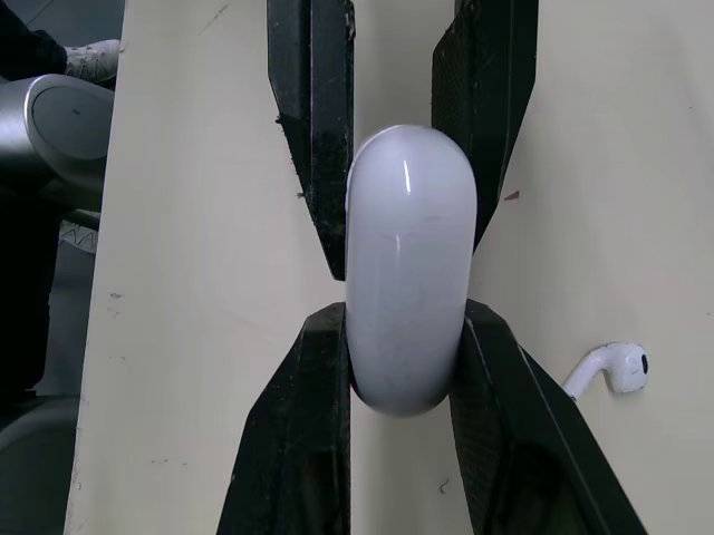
closer to camera (point (469, 30) vs point (628, 388)) = point (469, 30)
point (488, 357) z-depth = 7 cm
nearer of point (591, 312) and point (499, 89) = point (499, 89)
range to point (160, 478) = 15 cm
depth at point (126, 507) = 15 cm
